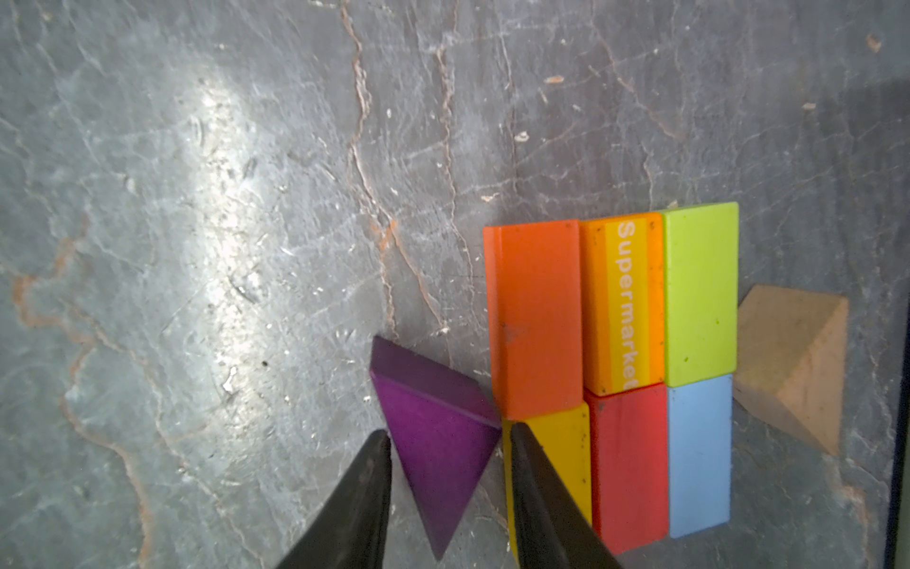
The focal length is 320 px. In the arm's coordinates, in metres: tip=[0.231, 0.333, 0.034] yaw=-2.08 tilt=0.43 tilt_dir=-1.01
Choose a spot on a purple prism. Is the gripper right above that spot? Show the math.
Purple prism: pixel (432, 443)
Going straight down, the gripper lands at: (449, 457)
Offset right in the picture ≈ -0.006 m
Offset up in the picture ≈ 0.009 m
Picture right, in the arm's axes = (cos(yaw), sin(yaw)) = (cos(-2.08), sin(-2.08)) = (-0.487, -0.873)
Picture up, in the arm's axes = (-sin(yaw), cos(yaw)) = (0.873, -0.487)
Move = offset right × picture right + offset up × picture up = -0.006 × (-0.487, -0.873) + 0.009 × (0.873, -0.487) = (0.011, 0.001) m
Target = tip + move = (0.231, 0.333) + (0.011, 0.001) = (0.242, 0.334) m
Length of the move = √(0.011² + 0.001²) = 0.011 m
Lined up (within 0.02 m)? 0.011 < 0.02, so yes
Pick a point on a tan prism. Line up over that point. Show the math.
Tan prism: pixel (788, 365)
Going straight down, the gripper lands at: (449, 457)
Offset right in the picture ≈ 0.118 m
Offset up in the picture ≈ 0.020 m
Picture right, in the arm's axes = (cos(yaw), sin(yaw)) = (cos(-2.08), sin(-2.08)) = (-0.487, -0.873)
Picture up, in the arm's axes = (-sin(yaw), cos(yaw)) = (0.873, -0.487)
Move = offset right × picture right + offset up × picture up = 0.118 × (-0.487, -0.873) + 0.020 × (0.873, -0.487) = (-0.040, -0.113) m
Target = tip + move = (0.231, 0.333) + (-0.040, -0.113) = (0.191, 0.220) m
Length of the move = √((-0.040)² + (-0.113)²) = 0.120 m
Lined up before moving (within 0.02 m)? 0.120 ≥ 0.02, so no
